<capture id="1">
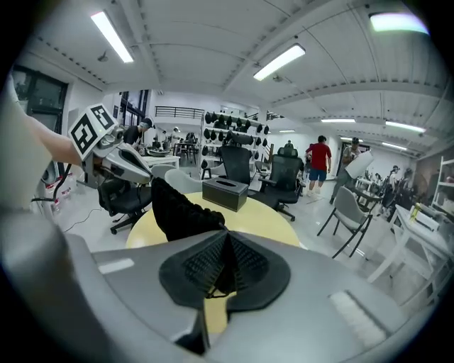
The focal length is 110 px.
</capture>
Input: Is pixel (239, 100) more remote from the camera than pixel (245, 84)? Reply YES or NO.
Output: YES
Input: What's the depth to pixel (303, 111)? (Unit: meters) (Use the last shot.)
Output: 3.30m
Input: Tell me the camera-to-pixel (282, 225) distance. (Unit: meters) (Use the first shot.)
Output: 0.39m
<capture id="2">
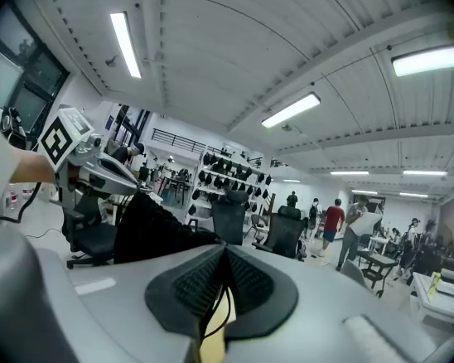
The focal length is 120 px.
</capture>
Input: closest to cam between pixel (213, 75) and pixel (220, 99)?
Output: pixel (213, 75)
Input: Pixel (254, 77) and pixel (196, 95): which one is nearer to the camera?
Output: pixel (254, 77)
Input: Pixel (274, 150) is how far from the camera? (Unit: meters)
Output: 3.98m
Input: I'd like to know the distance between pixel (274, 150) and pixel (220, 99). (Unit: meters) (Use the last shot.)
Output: 2.46m
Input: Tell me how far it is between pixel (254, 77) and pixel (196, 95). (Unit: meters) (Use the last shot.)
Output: 1.37m
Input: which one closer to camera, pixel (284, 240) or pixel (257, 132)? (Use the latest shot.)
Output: pixel (284, 240)
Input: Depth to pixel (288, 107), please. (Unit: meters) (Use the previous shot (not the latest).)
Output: 3.31m
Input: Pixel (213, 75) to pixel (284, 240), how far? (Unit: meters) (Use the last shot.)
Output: 2.82m
